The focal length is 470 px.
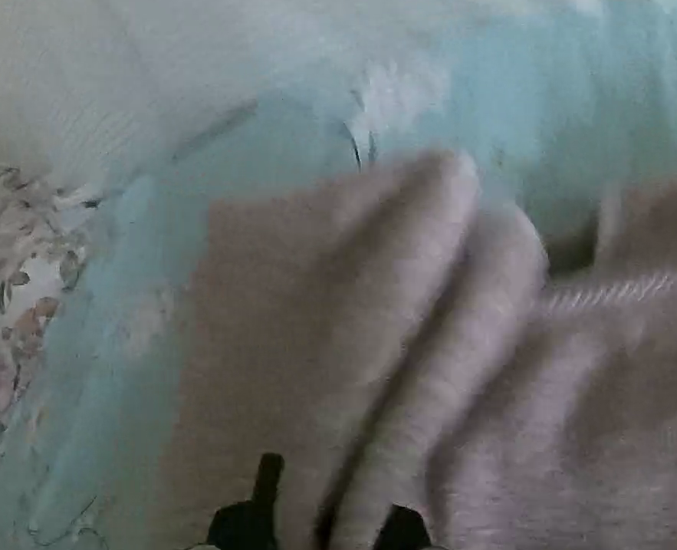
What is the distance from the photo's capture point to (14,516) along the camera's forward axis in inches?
14.39

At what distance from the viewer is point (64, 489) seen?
0.318 m

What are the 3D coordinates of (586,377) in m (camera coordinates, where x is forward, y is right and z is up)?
(0.109, 0.064, -0.024)

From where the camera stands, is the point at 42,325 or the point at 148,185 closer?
the point at 148,185

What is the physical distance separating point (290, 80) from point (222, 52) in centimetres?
5.9

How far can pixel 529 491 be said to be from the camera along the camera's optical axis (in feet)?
0.328

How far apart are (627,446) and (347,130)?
0.228 meters

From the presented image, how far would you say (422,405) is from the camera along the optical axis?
0.335ft

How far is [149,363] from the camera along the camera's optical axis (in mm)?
312

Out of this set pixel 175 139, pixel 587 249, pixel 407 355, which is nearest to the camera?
pixel 407 355

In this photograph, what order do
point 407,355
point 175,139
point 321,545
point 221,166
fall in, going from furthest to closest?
point 175,139 → point 221,166 → point 407,355 → point 321,545

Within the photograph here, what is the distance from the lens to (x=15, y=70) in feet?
1.241

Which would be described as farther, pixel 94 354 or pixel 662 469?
pixel 94 354

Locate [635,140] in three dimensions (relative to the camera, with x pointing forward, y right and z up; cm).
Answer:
(16.3, 12.2, 6.0)

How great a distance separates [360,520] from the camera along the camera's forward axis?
0.085m

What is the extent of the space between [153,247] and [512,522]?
35.9cm

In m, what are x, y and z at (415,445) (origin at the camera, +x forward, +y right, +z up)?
(0.098, 0.017, -0.037)

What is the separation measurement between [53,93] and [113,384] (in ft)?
1.016

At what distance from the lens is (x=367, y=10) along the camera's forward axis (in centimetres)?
27.5

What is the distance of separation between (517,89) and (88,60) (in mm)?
358

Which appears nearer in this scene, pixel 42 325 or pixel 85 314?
pixel 85 314

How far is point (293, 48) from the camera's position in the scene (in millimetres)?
315

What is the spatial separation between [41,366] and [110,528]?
13.34 inches
